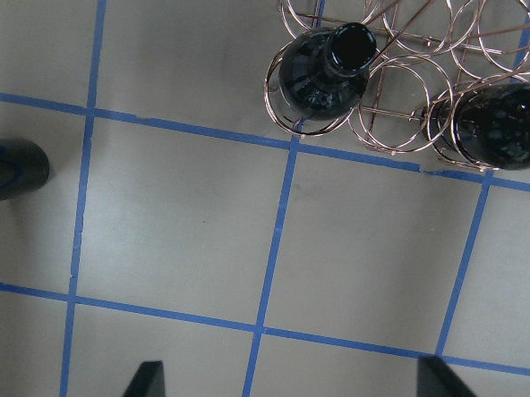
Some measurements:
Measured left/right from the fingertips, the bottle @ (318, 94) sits 33 millimeters to the right.
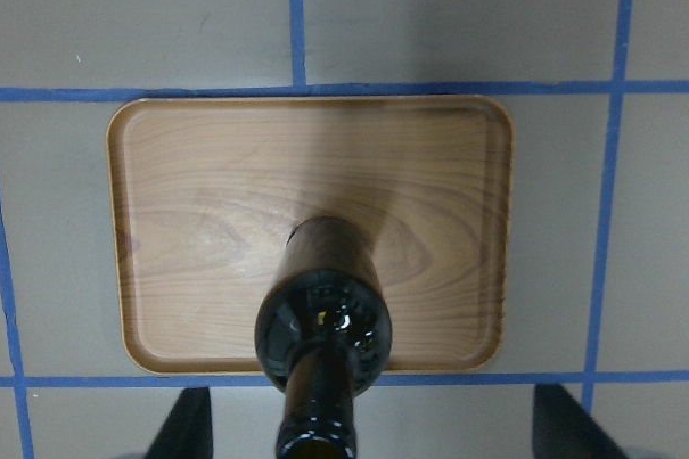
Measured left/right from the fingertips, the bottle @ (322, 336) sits 15 millimeters to the left.
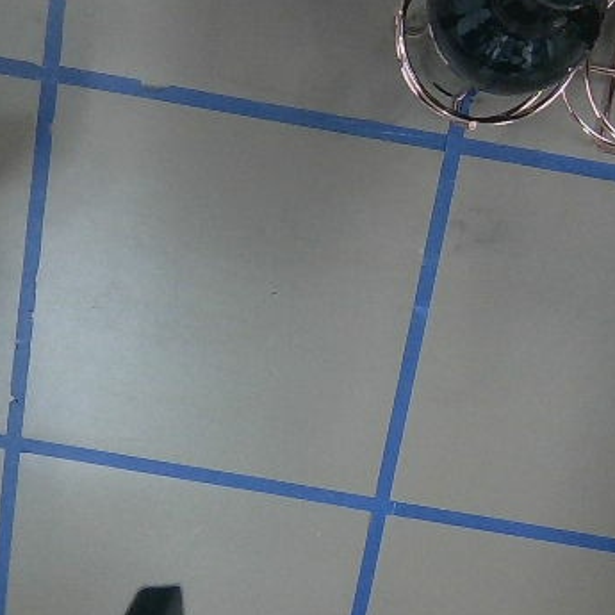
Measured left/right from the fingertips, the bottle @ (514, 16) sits 40 millimeters to the right.
